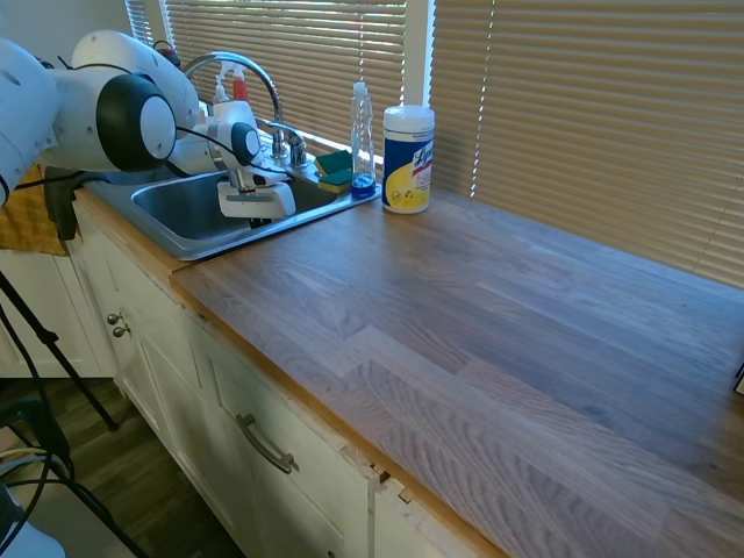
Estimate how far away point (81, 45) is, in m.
0.55
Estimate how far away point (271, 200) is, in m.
1.01
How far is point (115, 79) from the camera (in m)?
0.49
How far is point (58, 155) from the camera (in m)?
0.50
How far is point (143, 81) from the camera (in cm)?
50.5
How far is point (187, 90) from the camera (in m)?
0.66
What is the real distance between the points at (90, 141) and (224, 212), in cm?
60.7
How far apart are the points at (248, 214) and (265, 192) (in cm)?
9.4
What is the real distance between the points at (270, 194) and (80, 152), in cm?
51.1
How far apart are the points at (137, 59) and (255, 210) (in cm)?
49.1
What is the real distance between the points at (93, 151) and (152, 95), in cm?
8.8
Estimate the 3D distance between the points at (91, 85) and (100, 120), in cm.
4.2
